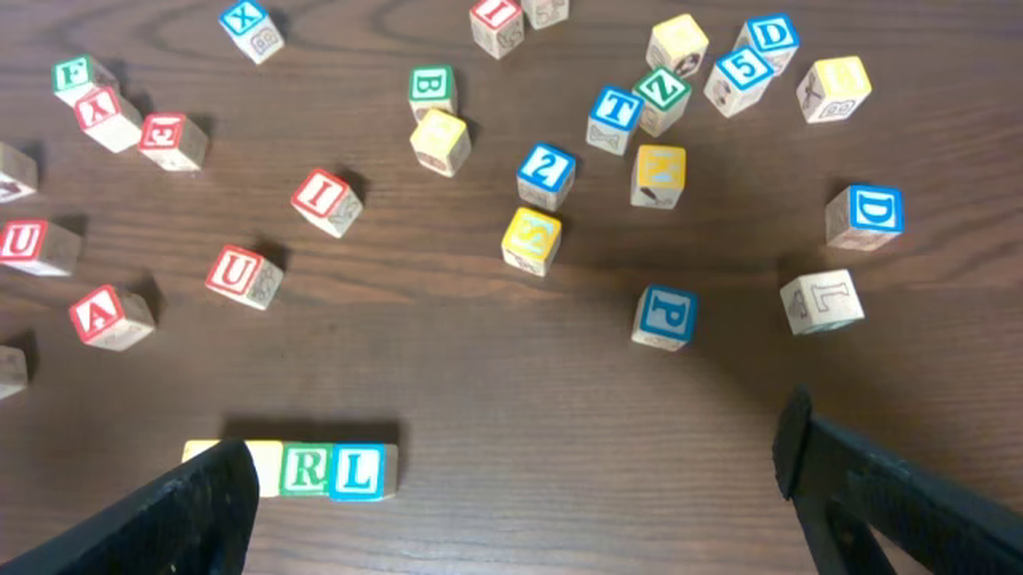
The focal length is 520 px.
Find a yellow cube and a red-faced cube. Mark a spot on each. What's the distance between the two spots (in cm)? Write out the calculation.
Yellow cube: at (659, 170), depth ≈ 33.6 cm
Red-faced cube: at (112, 318), depth ≈ 33.1 cm
Difference across the image ≈ 36.6 cm
Depth difference = 33.6 - 33.1 = 0.5 cm
Distance = sqrt(difference across the image^2 + depth difference^2) = sqrt(36.6^2 + 0.5^2) = 36.6 cm
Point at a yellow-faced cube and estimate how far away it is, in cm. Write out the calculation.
Position in the image: (531, 241)
Edge pixels: (507, 230), (555, 251)
Size in pixels = sqrt((555 - 507)^2 + (251 - 230)^2) = 52 px
Real size ≈ 3.3 cm
Distance = focal length * real size / size in pixels = 520 * 3.3 / 52 = 33.0 cm
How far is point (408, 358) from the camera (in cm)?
34.0
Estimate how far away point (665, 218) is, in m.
0.358
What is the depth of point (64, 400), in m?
0.348
